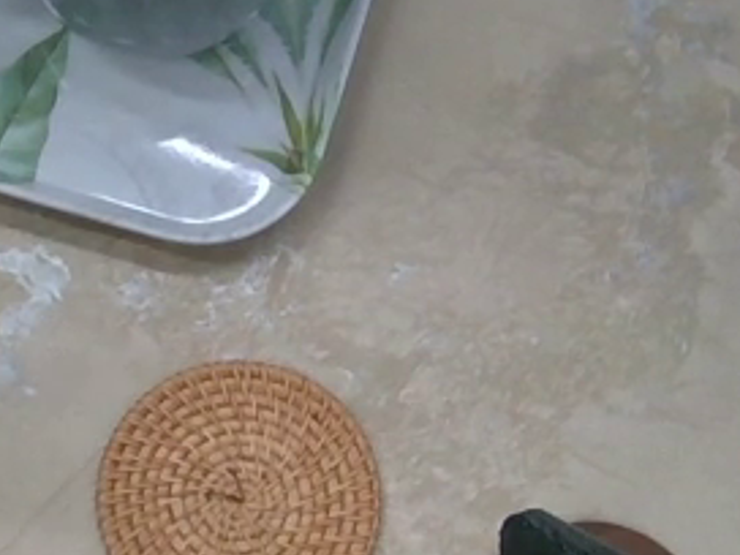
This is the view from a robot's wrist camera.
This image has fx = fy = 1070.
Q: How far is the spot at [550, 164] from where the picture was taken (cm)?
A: 42.3 centimetres.
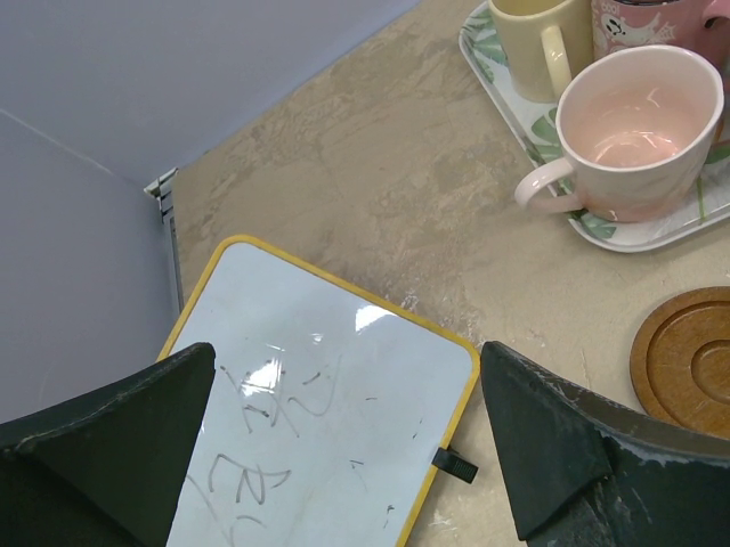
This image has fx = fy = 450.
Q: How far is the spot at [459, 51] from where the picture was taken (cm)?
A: 46.4 centimetres.
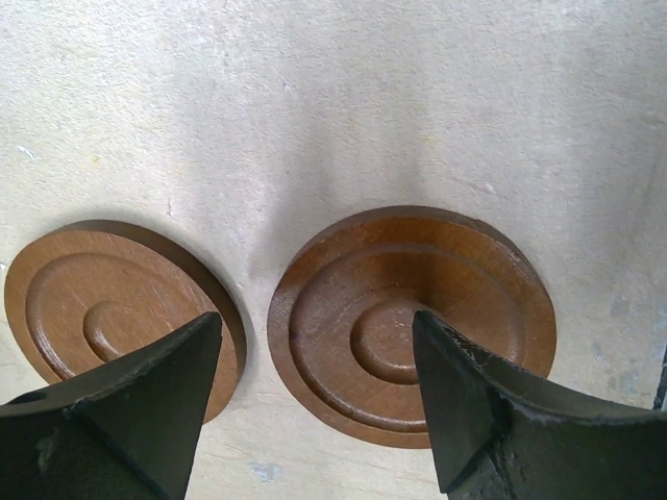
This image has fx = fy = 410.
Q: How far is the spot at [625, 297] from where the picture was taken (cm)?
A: 14.4 centimetres.
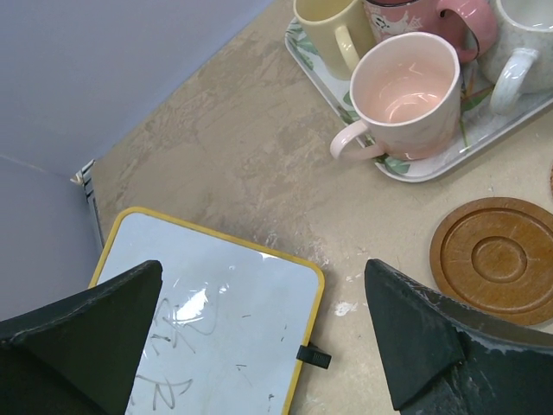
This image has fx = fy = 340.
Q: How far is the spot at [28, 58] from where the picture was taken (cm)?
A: 46.5 centimetres.
